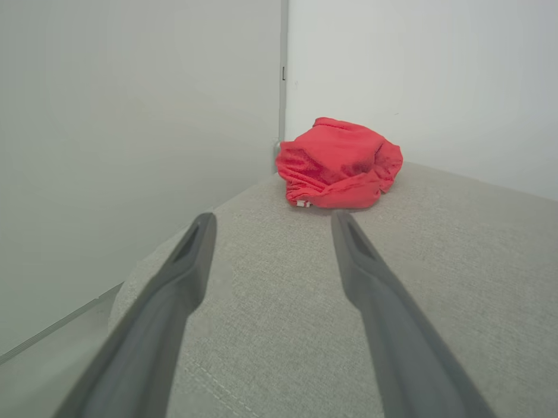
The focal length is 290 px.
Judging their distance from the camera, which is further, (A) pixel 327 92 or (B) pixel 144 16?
(A) pixel 327 92

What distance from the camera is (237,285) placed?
28.9cm

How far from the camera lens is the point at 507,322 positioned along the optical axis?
234 millimetres

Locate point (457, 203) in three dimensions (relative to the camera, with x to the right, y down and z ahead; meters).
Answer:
(0.242, -0.007, 0.385)

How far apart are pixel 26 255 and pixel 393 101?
0.793m

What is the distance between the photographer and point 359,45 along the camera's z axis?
684mm

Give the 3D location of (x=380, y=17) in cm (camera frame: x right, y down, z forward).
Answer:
(23.1, -44.0, 63.4)

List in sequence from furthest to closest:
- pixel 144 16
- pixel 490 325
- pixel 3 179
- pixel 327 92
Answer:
pixel 327 92, pixel 144 16, pixel 3 179, pixel 490 325

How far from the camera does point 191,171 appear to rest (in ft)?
2.245

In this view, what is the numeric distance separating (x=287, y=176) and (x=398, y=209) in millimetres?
151

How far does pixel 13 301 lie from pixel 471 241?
0.657 meters

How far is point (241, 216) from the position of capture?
15.04 inches

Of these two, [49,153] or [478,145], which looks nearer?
[49,153]

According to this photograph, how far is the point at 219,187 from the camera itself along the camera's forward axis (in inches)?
30.53

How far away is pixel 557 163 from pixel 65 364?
1005 mm

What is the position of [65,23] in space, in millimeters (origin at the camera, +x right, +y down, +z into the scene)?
(-314, -273, 410)

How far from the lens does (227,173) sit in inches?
30.97

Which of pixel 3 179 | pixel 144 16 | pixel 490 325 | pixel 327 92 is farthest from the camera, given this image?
pixel 327 92

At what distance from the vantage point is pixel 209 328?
0.853ft

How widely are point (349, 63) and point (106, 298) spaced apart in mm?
774

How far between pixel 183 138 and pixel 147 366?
2.095ft

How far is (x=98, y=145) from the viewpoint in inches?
19.64

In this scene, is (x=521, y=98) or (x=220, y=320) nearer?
(x=220, y=320)
